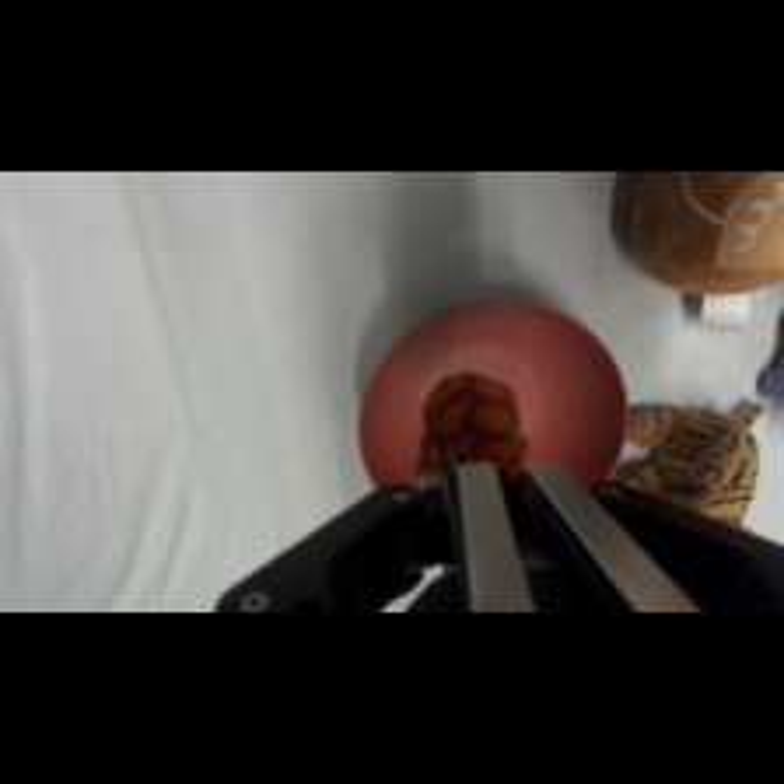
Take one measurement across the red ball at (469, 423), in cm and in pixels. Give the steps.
Actual size ≈ 3.2 cm
Endpoints: (426, 422), (521, 426)
Apparent size = √((521 - 426)² + (426 - 422)²) = 95 px
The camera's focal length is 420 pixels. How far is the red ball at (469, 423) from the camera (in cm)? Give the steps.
Depth = focal length · actual size / apparent size = 420 · 3.2 / 95 = 14.1 cm
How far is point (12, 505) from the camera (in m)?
0.37
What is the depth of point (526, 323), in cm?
28.3
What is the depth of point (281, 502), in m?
0.37
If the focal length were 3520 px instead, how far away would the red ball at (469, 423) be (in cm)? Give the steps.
Depth = focal length · actual size / apparent size = 3520 · 3.2 / 95 = 118.6 cm
